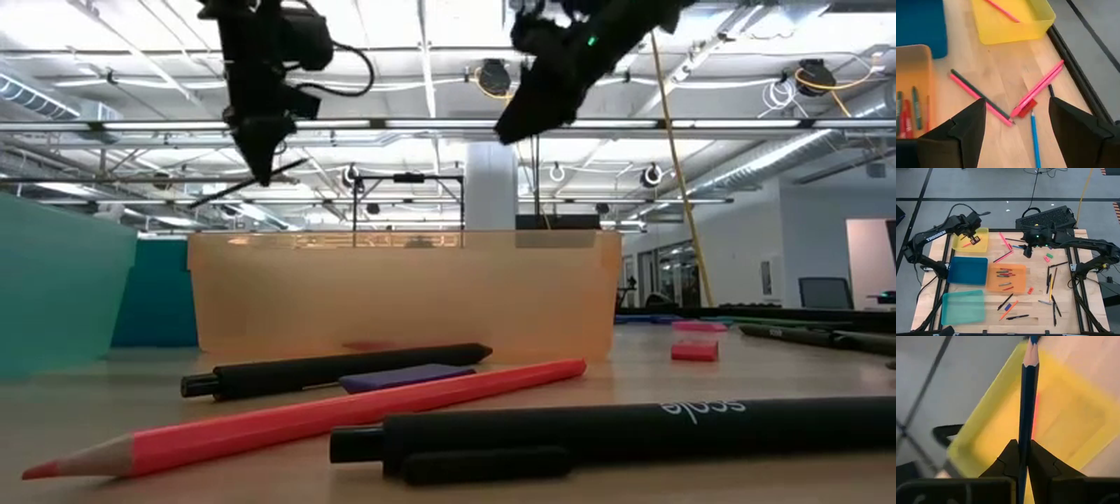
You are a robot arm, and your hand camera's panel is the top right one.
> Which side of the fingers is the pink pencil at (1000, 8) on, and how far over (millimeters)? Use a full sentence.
Measured sideways from the fingers, the position of the pink pencil at (1000, 8) is 13 mm to the left.
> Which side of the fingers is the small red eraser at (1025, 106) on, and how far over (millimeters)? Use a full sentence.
Measured sideways from the fingers, the position of the small red eraser at (1025, 106) is 39 mm to the right.
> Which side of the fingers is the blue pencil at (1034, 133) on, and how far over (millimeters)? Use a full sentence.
Measured sideways from the fingers, the position of the blue pencil at (1034, 133) is 51 mm to the right.
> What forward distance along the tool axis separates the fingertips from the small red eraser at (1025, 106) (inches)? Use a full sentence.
Along the gripper's pointing direction, the small red eraser at (1025, 106) lies ahead of the fingertips by 7.7 in.
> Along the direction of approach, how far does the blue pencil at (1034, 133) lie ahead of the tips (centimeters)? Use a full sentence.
The blue pencil at (1034, 133) lies ahead of the gripper tips, along the gripper axis, by 15.5 cm.
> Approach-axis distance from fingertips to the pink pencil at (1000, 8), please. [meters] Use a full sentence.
Looking down the gripper's axis, the fingertips are behind the pink pencil at (1000, 8) by 0.426 m.
